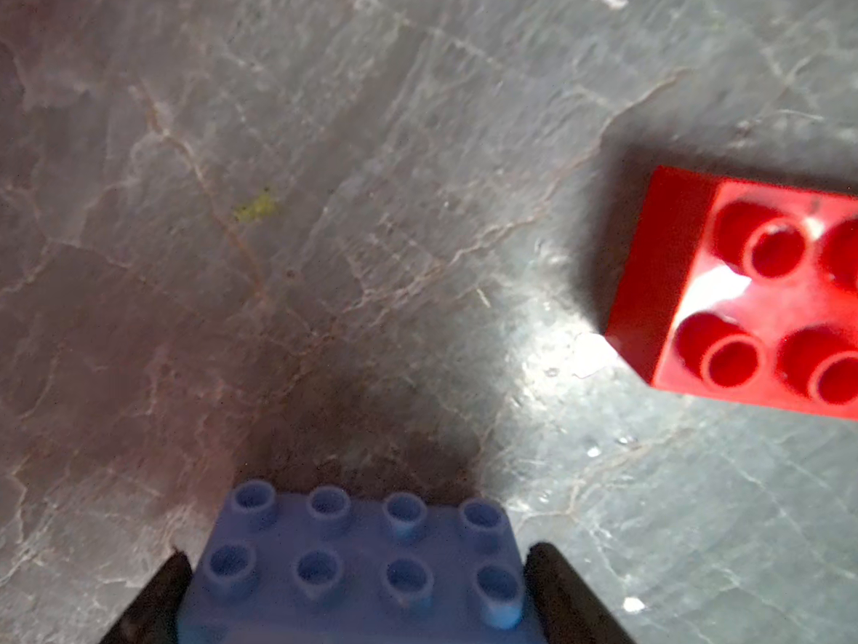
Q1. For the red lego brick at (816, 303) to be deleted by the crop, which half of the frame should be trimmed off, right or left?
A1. Right

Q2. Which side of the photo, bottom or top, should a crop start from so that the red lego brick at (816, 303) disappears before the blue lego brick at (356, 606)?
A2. Top

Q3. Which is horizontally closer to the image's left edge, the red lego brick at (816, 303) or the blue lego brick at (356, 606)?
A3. The blue lego brick

